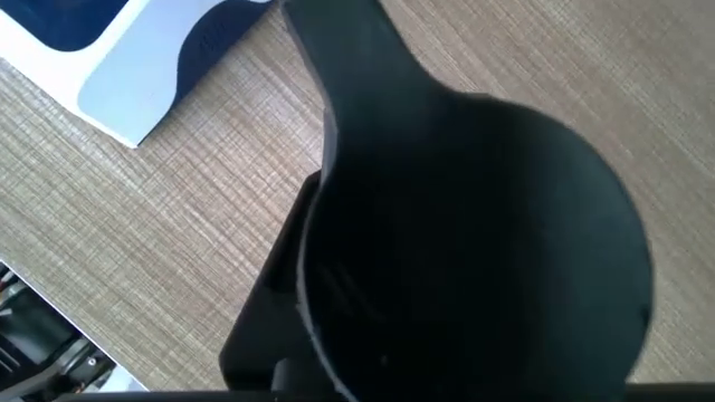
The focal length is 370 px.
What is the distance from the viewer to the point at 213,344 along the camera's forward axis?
161 millimetres

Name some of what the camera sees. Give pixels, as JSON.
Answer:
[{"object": "scanner", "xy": [112, 56]}]
